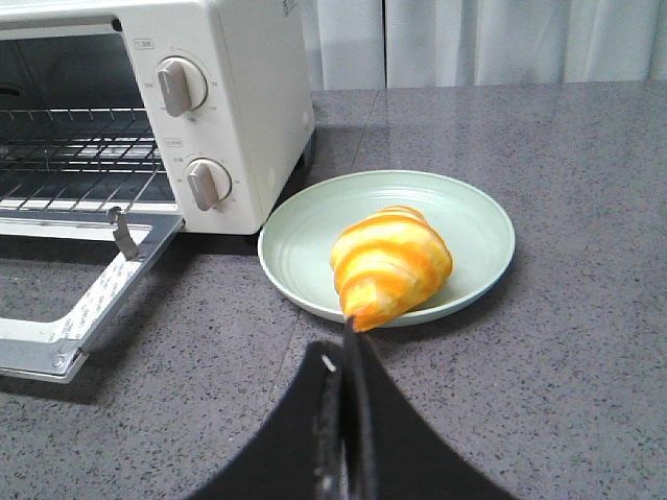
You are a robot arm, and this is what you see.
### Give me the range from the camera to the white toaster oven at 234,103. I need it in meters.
Estimated at 0.352 m.

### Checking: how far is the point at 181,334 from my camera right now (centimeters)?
Somewhere near 36.8 cm.

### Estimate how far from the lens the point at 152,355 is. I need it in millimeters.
It's 354 mm away.

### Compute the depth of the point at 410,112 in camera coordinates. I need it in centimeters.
64.8 cm, roughly.

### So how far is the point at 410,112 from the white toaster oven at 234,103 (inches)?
Around 13.7 in, point to point.

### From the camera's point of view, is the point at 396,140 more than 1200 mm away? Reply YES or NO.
NO.

